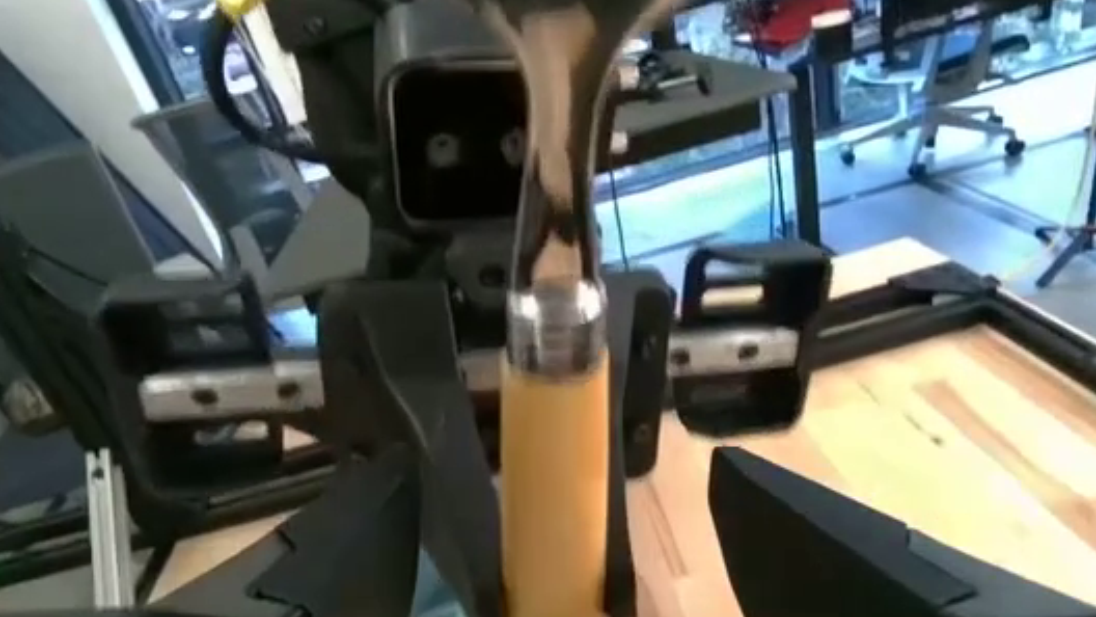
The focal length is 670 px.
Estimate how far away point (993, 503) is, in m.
0.405
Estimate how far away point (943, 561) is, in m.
0.068
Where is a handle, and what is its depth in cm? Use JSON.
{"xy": [555, 408], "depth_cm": 8.9}
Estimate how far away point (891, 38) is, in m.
1.926
